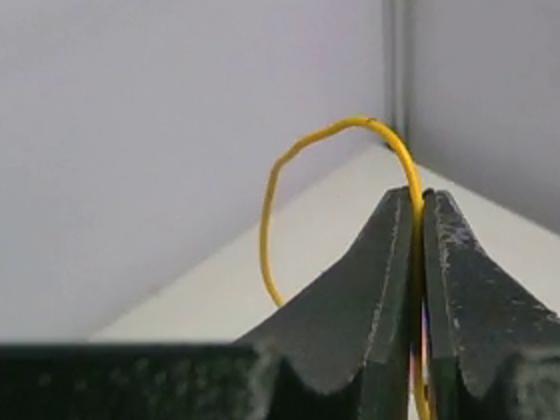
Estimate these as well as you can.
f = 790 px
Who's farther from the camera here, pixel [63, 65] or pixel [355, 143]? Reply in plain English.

It's pixel [355, 143].

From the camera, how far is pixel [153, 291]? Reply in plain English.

The camera is 100.5 cm from pixel [153, 291].

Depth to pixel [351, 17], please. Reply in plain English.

Looks like 102.6 cm.

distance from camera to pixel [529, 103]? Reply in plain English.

Its depth is about 99.7 cm.

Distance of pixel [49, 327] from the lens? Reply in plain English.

Maybe 91.7 cm.

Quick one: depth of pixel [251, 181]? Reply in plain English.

It's roughly 103.7 cm from the lens.

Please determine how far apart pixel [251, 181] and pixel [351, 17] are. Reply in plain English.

My estimate is 25.2 cm.

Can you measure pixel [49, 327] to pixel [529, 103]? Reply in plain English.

63.1 cm

